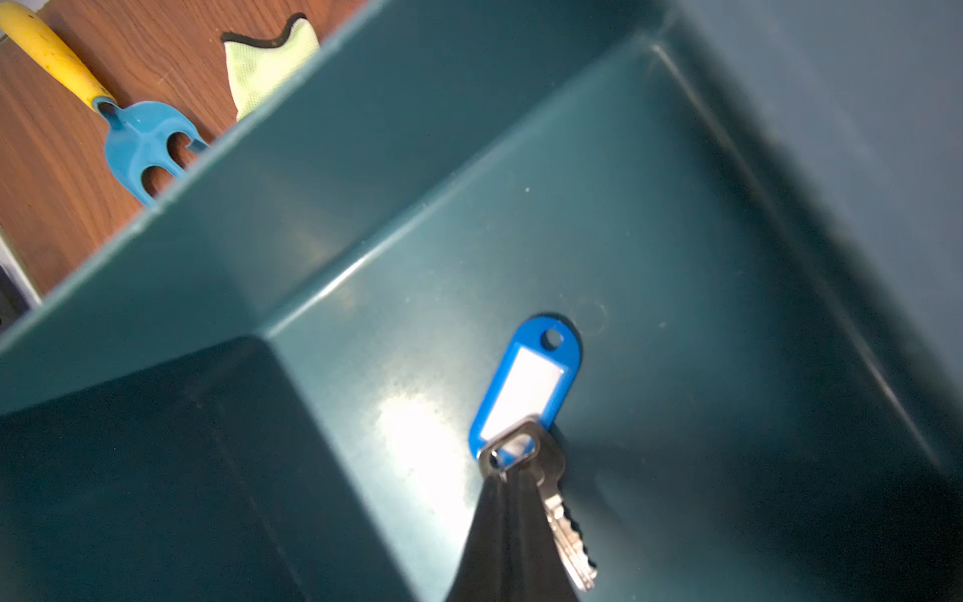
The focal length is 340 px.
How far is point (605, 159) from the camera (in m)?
0.101
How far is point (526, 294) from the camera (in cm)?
10.8
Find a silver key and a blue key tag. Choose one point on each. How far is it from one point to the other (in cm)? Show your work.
Silver key: at (543, 460), depth ≈ 10.4 cm
Blue key tag: at (536, 370), depth ≈ 10.5 cm
Difference in the image plane ≈ 2.6 cm
Depth difference = 10.5 − 10.4 = 0.1 cm
Straight-line distance = √(difference in the image plane² + depth difference²) = √(2.6² + 0.1²) = 2.6 cm
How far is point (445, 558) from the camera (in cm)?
11.8
